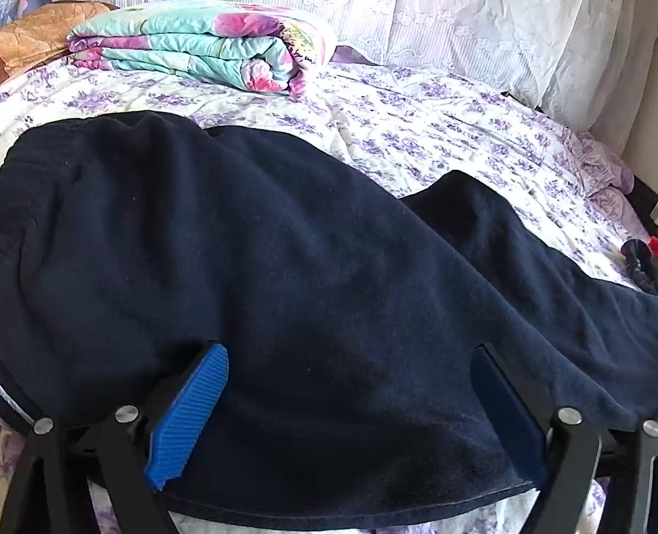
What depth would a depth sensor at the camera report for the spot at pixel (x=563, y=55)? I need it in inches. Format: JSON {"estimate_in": 23.5}
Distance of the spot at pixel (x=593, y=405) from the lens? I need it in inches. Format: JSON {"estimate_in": 5.5}
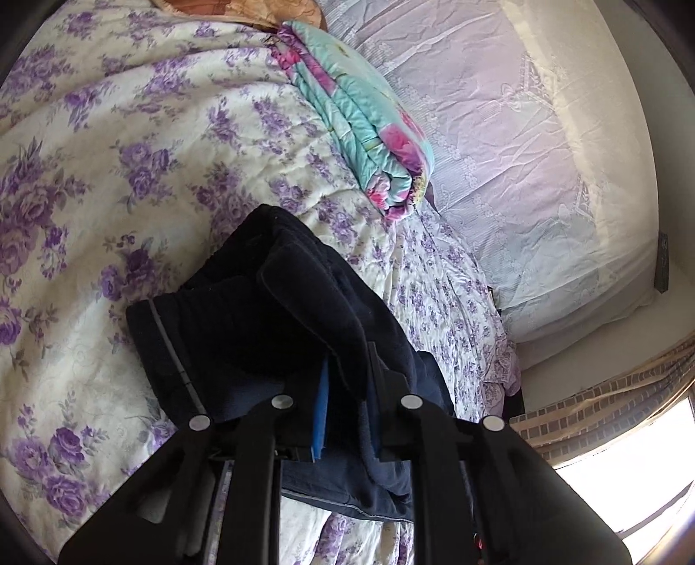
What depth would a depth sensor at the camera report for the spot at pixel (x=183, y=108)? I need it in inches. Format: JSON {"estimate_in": 5.8}
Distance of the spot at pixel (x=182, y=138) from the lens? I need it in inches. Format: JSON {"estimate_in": 5.8}
